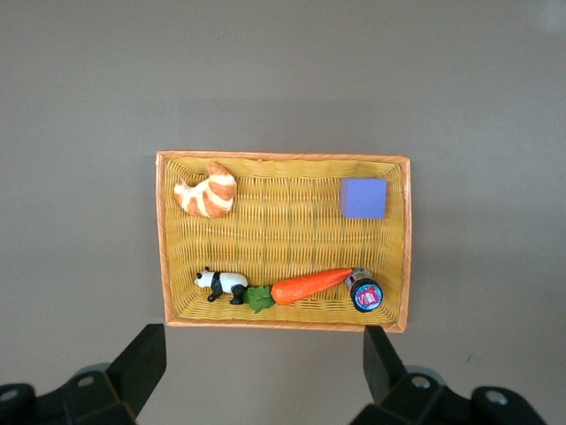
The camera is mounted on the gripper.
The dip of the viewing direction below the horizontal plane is 84°.
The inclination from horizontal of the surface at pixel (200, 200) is 10°.
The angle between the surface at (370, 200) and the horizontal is 1°.
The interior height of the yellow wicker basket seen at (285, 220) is 63 millimetres.
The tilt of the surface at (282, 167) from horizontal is 63°.
